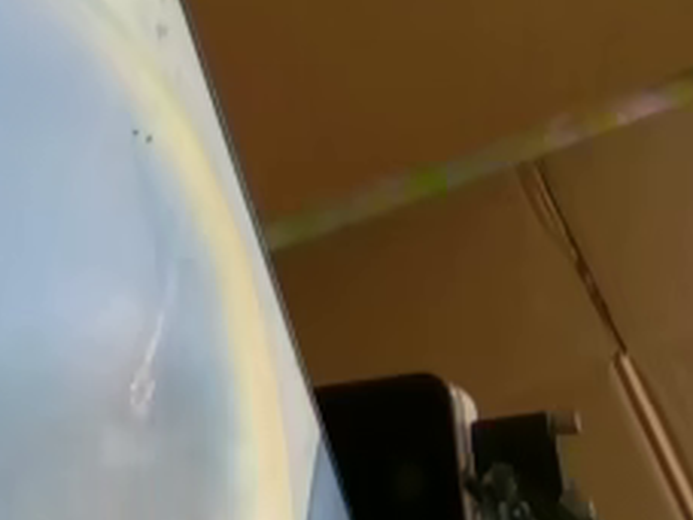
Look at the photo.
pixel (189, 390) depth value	105 millimetres
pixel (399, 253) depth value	1012 millimetres
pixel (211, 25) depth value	670 millimetres
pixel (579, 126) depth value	1019 millimetres
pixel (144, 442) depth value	94 millimetres
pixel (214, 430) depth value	110 millimetres
